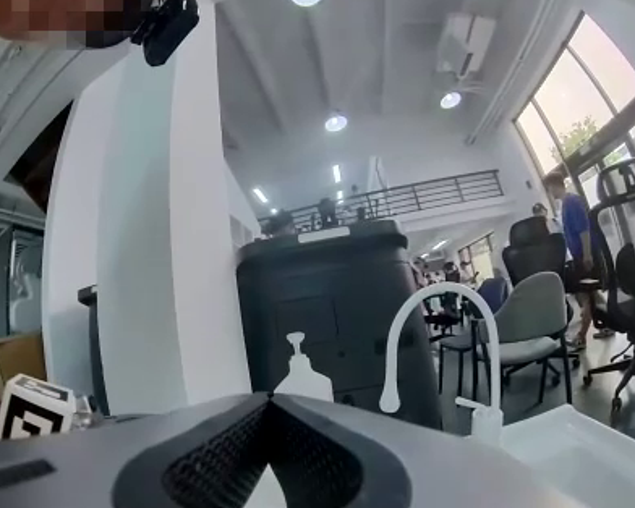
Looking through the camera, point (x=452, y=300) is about 3182 millimeters away.
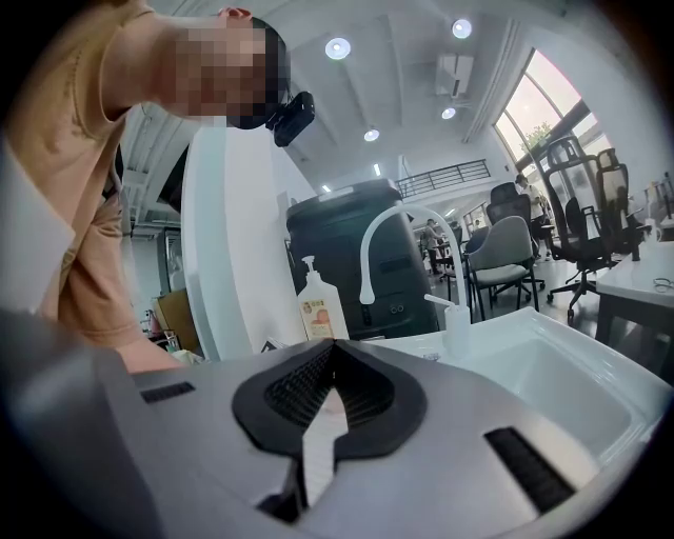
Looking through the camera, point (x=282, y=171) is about 2442 millimeters away.
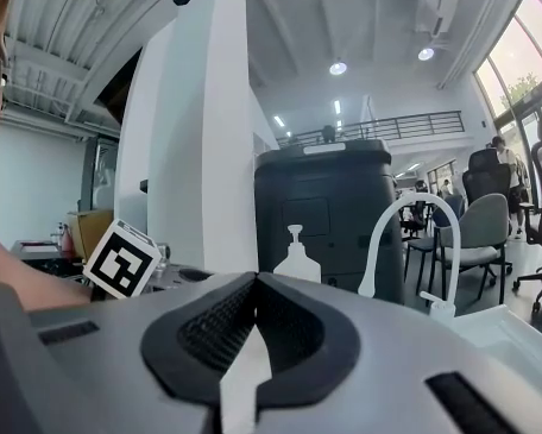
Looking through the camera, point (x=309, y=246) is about 590 millimeters away.
